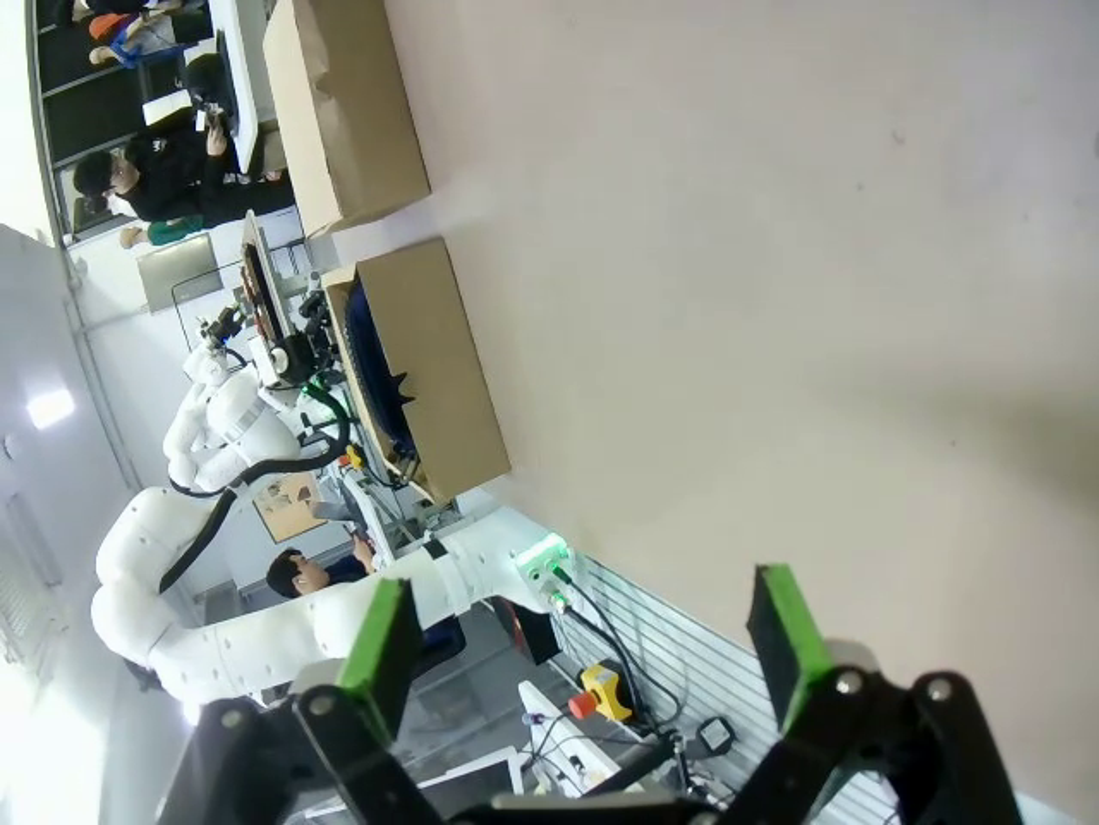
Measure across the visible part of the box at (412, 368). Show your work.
Physical size ≈ 23.3 cm
Edges: (380, 258), (451, 498)
Apparent size = √((451 - 380)² + (498 - 258)²) = 250 px
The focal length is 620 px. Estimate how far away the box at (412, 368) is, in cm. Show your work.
Depth = focal length · physical size / apparent size = 620 · 23.3 / 250 = 57.8 cm
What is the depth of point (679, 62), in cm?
24.6
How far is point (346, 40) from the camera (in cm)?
45.3
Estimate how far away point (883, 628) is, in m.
0.27
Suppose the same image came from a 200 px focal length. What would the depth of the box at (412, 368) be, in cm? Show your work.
Depth = focal length · physical size / apparent size = 200 · 23.3 / 250 = 18.6 cm
